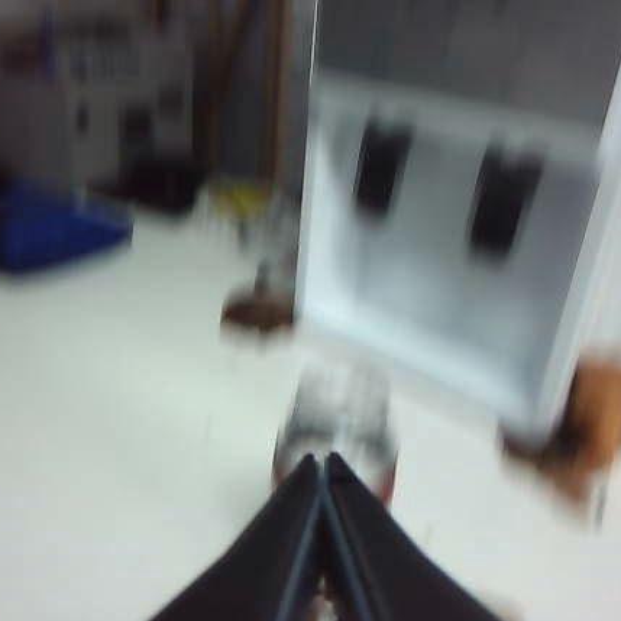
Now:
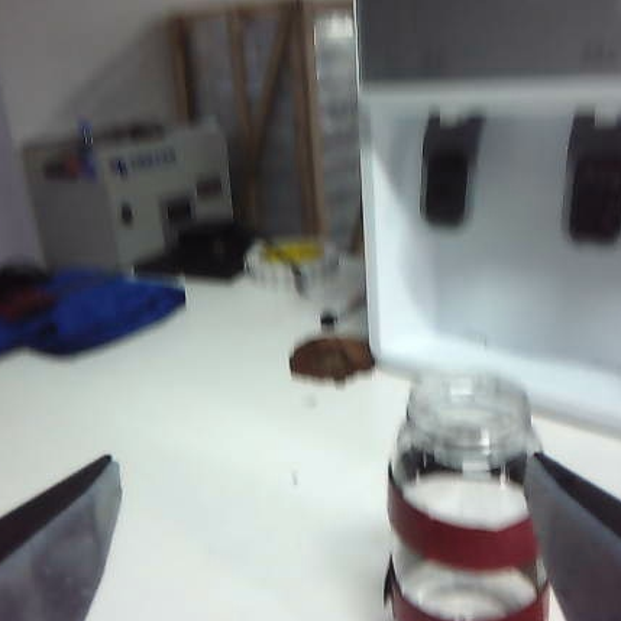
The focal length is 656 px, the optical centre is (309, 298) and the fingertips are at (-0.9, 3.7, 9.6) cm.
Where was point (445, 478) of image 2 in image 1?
[319, 443]
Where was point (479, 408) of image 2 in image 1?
[352, 392]
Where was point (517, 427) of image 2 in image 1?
[378, 412]
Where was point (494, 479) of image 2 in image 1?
[356, 449]
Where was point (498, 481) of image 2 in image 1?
[359, 451]
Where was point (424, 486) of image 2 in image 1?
[302, 450]
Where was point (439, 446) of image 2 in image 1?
[317, 419]
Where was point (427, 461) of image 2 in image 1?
[306, 430]
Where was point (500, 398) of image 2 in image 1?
[369, 387]
